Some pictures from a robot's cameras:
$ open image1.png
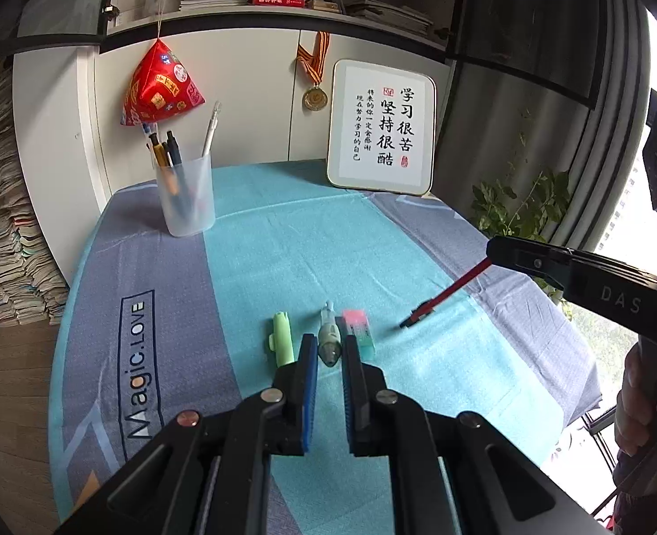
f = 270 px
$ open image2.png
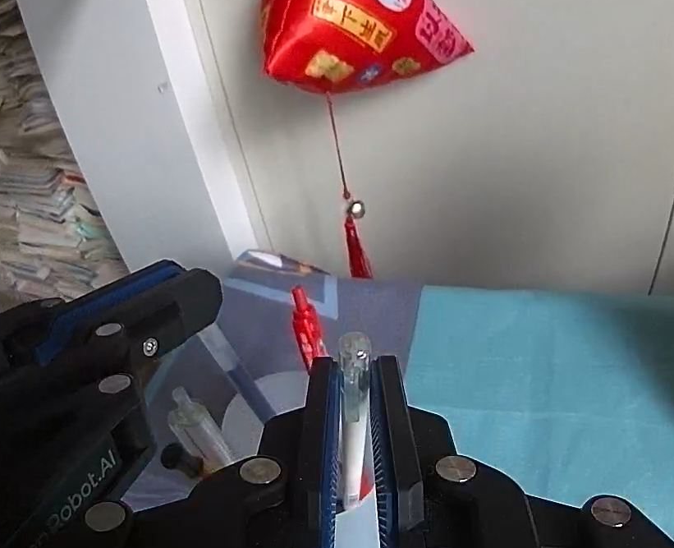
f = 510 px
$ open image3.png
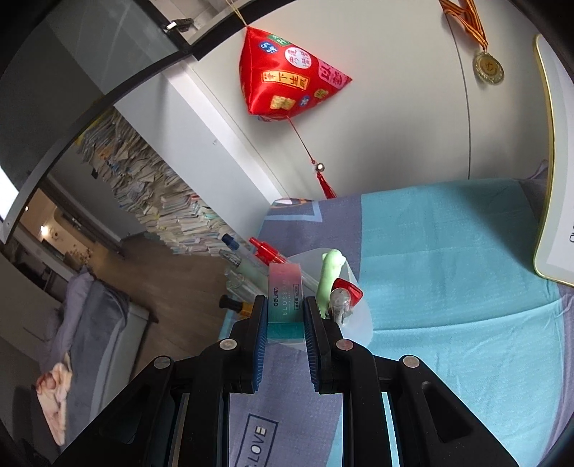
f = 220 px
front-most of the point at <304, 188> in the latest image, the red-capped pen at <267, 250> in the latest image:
the red-capped pen at <267, 250> in the latest image
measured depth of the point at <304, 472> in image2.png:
8 centimetres
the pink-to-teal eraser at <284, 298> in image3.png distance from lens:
12 centimetres
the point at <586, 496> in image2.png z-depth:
23 centimetres
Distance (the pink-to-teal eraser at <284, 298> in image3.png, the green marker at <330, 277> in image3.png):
4 centimetres
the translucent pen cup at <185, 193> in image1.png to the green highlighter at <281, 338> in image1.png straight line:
20 centimetres
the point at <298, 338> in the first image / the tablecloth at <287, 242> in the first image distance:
13 centimetres
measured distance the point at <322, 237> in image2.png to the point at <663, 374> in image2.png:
48 centimetres
